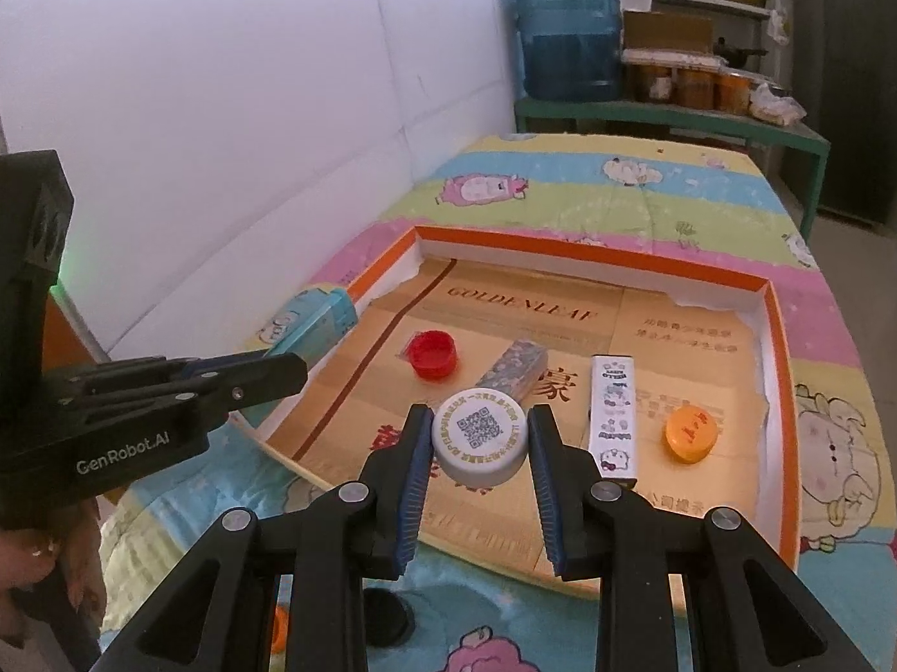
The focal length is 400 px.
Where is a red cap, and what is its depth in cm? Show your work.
Position in the image: (434, 353)
Opposite edges: (412, 367), (454, 342)
Apparent span = √((454 − 412)² + (367 − 342)²) = 49 px
True span ≈ 3.0 cm
Distance = focal length × true span ÷ apparent span = 400 × 3.0 ÷ 49 = 24.5 cm
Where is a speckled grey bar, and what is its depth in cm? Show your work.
Position in the image: (512, 366)
Opposite edges: (499, 357), (532, 388)
Apparent span = √((532 − 499)² + (388 − 357)²) = 45 px
True span ≈ 2.6 cm
Distance = focal length × true span ÷ apparent span = 400 × 2.6 ÷ 45 = 23.1 cm
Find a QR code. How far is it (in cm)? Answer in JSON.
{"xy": [480, 433], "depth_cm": 11.3}
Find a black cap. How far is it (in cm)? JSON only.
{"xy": [379, 618], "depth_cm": 13.1}
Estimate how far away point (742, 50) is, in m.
1.291
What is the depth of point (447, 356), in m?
0.242
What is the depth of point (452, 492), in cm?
18.6
